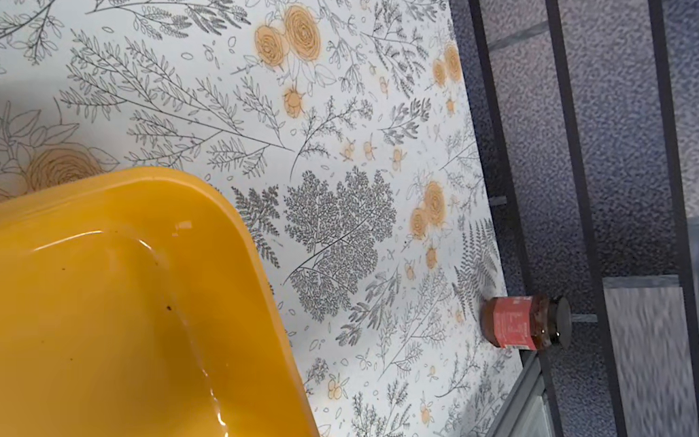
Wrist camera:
* **the red jar @ (x=524, y=321)/the point at (x=277, y=149) closer to camera:** The point at (x=277, y=149).
* **the point at (x=352, y=301) depth:** 37 centimeters.
* **the point at (x=661, y=268)/the point at (x=370, y=317) closer to camera:** The point at (x=370, y=317).
* **the point at (x=393, y=155) camera depth:** 45 centimeters.
* **the point at (x=33, y=390) observed depth:** 19 centimeters.
* **the point at (x=451, y=12) distance to camera:** 58 centimeters.
